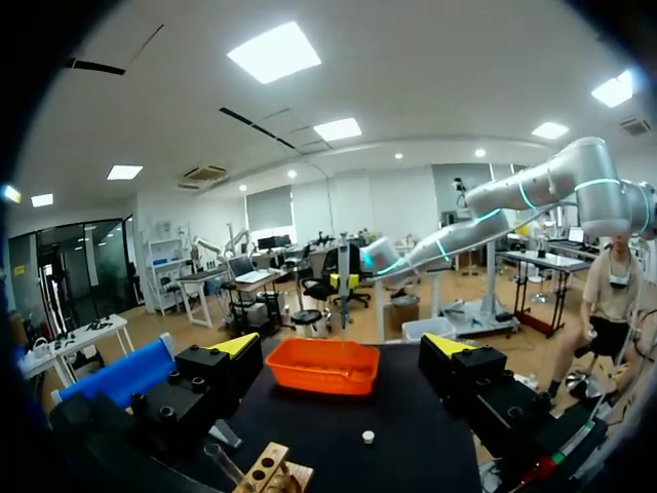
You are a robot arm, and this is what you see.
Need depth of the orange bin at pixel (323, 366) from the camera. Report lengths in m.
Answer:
0.621 m or so.
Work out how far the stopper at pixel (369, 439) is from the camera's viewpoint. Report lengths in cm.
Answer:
Estimated at 30.6 cm.
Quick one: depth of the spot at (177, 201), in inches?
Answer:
Approximately 155.5 in.
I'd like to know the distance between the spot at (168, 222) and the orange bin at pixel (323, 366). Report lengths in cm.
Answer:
Looks like 473.8 cm.
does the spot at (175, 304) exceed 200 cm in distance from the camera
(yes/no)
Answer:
Yes
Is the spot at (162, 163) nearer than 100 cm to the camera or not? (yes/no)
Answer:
No
